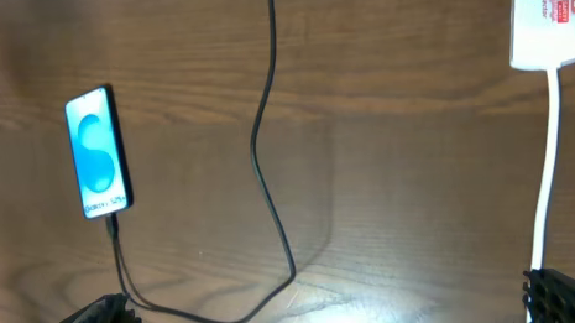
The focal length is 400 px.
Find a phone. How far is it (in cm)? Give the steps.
Location: (92, 118)
Edges: (87, 93), (109, 212)
Size in the image = √((109 − 87)² + (212 − 93)²) = 121 px
Physical size ≈ 15.3 cm
Distance from the camera = focal length × physical size / size in the image = 400 × 15.3 / 121 = 50.6 cm
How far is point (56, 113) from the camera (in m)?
0.536
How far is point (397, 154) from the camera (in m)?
0.391
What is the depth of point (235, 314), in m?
0.445
